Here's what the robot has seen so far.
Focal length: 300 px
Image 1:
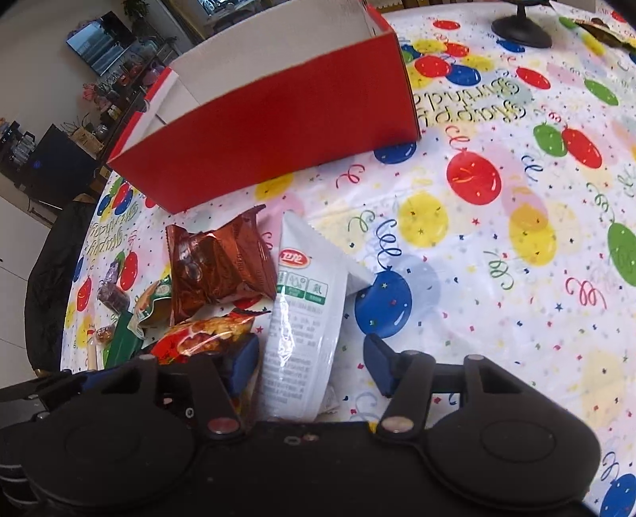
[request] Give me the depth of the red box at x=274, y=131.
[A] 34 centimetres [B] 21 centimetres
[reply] [B] 21 centimetres
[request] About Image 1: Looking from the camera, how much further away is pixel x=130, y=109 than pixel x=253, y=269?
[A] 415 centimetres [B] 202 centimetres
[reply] [B] 202 centimetres
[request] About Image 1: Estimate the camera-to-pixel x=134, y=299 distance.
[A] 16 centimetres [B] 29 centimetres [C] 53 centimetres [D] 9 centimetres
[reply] [B] 29 centimetres
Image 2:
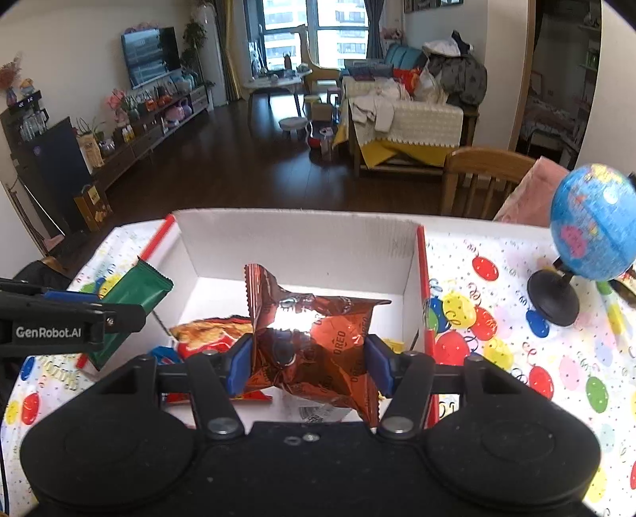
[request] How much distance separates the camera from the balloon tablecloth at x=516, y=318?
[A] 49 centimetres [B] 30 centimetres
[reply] [B] 30 centimetres
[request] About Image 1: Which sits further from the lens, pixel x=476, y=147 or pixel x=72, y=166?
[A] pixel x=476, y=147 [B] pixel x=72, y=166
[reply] [B] pixel x=72, y=166
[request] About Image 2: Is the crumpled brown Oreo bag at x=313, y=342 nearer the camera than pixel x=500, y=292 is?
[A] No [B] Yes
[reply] [B] Yes
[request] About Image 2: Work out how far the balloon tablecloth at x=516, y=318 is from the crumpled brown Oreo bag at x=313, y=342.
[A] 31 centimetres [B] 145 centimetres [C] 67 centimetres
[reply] [A] 31 centimetres
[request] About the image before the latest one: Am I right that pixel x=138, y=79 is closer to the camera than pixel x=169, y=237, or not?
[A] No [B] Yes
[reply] [A] No
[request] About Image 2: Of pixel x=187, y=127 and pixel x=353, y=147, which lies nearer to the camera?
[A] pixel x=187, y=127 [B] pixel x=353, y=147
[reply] [B] pixel x=353, y=147
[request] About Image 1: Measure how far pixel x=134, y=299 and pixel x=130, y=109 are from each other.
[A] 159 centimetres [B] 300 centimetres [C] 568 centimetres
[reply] [B] 300 centimetres
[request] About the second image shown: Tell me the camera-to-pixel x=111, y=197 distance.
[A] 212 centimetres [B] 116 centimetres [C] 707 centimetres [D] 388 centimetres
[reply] [A] 212 centimetres
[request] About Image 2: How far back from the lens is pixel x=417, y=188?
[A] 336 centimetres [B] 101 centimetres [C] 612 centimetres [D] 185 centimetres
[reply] [D] 185 centimetres
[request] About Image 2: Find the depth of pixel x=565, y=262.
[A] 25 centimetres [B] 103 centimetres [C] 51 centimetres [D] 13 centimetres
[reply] [A] 25 centimetres
